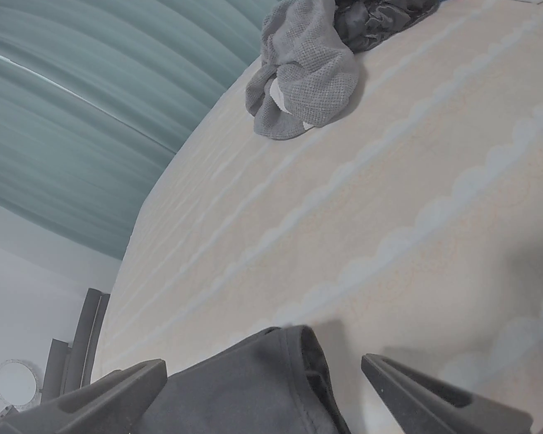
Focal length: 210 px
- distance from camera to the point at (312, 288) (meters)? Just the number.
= 0.139
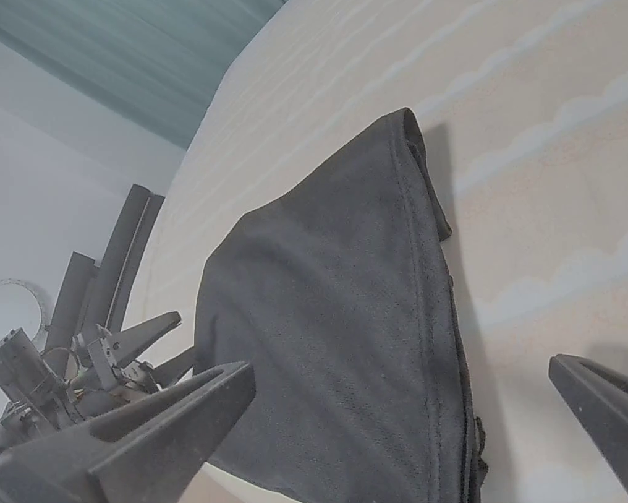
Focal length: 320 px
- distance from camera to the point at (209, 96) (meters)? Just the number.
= 2.084
